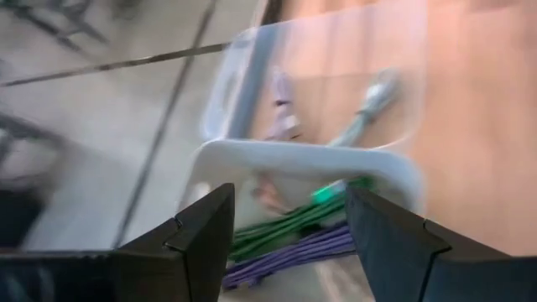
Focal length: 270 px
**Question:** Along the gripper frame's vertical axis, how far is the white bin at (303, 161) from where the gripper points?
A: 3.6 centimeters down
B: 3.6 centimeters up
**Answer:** A

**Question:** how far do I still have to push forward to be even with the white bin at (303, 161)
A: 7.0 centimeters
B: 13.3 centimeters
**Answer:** B

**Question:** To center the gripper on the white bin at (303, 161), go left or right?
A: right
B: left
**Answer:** A

